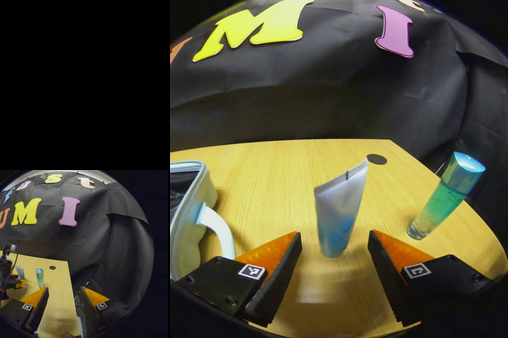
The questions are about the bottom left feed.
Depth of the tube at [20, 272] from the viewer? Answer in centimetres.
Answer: Approx. 25.6 cm.
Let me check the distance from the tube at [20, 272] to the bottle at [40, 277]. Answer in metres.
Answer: Approx. 0.121 m.
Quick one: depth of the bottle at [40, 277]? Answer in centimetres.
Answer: Approx. 27.9 cm.
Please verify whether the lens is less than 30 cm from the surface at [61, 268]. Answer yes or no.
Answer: No.
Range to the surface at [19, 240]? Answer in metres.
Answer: Approx. 0.501 m.
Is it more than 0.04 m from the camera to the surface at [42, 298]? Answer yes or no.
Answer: Yes.
